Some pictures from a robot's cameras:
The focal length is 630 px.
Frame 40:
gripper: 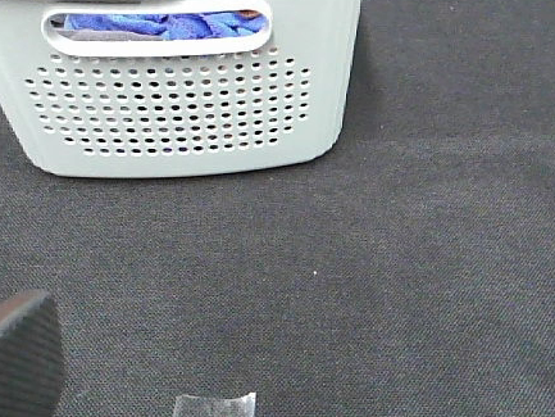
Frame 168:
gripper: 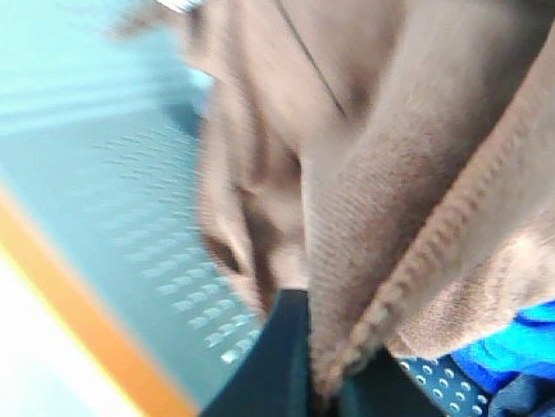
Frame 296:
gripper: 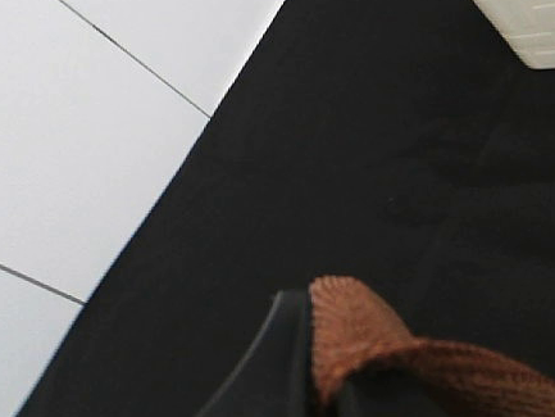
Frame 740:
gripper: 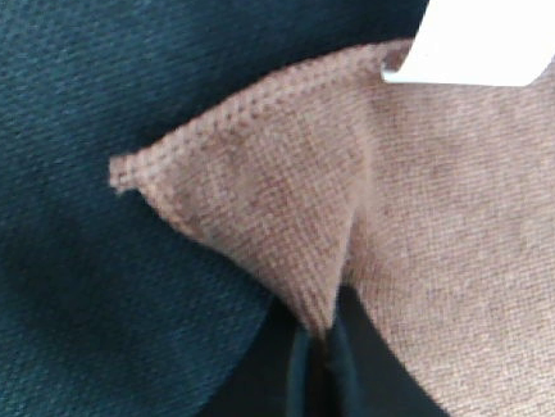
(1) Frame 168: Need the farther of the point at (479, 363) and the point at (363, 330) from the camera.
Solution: the point at (479, 363)
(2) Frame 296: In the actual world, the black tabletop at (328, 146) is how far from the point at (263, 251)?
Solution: 144 mm
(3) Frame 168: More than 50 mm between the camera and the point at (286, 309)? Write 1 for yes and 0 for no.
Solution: 1
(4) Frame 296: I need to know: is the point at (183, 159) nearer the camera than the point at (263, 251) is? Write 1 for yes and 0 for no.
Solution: 0
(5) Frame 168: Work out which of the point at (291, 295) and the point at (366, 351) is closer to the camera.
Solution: the point at (366, 351)
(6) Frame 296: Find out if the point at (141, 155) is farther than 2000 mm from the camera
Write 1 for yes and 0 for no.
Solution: 0
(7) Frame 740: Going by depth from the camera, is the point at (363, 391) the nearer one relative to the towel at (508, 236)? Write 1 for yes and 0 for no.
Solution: 1
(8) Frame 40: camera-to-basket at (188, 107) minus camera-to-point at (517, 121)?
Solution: -97 mm
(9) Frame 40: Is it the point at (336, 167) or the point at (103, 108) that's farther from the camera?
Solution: the point at (336, 167)
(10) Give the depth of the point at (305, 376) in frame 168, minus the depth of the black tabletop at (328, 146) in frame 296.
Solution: -649 mm
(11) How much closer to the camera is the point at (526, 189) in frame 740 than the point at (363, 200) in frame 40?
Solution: 319 mm
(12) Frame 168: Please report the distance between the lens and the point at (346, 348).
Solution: 93 mm
